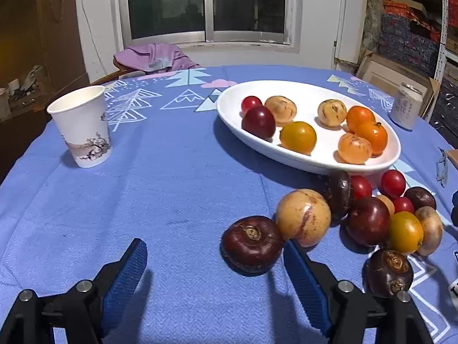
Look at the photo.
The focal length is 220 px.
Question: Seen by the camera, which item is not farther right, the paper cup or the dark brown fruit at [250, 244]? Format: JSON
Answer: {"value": "the paper cup"}

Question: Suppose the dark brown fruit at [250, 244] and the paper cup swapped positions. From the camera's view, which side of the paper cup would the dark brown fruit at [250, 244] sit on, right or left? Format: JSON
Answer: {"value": "left"}

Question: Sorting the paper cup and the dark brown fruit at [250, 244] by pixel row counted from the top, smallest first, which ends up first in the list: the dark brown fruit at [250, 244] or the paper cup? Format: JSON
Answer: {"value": "the paper cup"}

